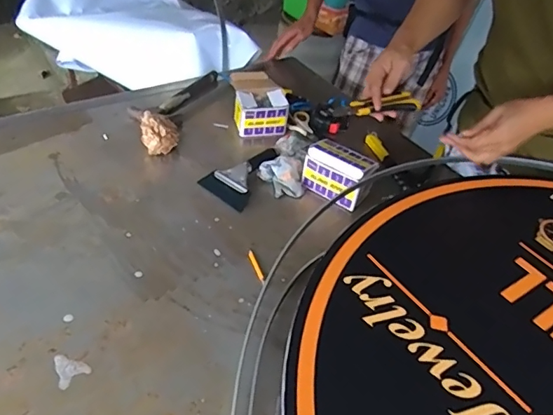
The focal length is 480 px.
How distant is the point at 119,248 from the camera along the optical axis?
2.831 ft

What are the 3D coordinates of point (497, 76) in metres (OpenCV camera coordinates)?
(0.446, -0.264, 0.970)

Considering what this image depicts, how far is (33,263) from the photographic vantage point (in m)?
0.833

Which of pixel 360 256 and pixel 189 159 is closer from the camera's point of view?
pixel 360 256

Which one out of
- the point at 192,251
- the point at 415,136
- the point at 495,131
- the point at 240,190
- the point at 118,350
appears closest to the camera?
the point at 118,350

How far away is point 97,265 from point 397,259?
502 mm

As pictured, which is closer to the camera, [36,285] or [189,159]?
[36,285]

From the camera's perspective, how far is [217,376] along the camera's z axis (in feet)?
2.285

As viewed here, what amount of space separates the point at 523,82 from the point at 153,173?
0.758m

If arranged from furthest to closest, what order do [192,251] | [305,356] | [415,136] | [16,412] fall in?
[415,136] > [192,251] > [16,412] > [305,356]

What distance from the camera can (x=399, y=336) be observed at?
0.592m

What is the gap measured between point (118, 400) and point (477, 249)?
1.824 ft

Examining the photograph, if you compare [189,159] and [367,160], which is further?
[189,159]

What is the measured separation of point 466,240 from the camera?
0.733 m

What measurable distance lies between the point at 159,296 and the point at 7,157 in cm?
51.9

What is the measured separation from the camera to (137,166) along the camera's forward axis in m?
1.034

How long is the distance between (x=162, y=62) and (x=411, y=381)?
4.962 ft

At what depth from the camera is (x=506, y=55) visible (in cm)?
93.8

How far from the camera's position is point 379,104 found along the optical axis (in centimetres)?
87.8

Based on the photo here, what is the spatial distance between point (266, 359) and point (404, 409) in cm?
23.4

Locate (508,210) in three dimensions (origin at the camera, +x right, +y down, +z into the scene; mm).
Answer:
(382, 5, 794)

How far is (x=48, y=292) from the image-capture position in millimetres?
778

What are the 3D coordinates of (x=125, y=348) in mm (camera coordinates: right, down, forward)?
(-224, 208, 713)
